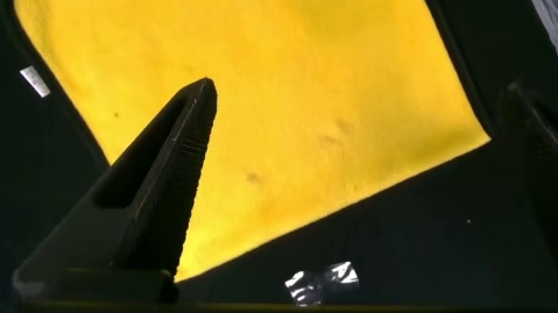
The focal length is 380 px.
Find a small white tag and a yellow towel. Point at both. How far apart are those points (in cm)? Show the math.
Small white tag: at (28, 72), depth ≈ 29.4 cm
Yellow towel: at (272, 6), depth ≈ 28.1 cm
Offset across the image ≈ 20.0 cm
Depth offset = 29.4 − 28.1 = 1.3 cm
Straight-line distance = √(offset across the image² + depth offset²) = √(20.0² + 1.3²) = 20.0 cm
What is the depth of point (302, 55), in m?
0.285
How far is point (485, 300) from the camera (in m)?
0.304
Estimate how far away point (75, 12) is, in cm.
28.7
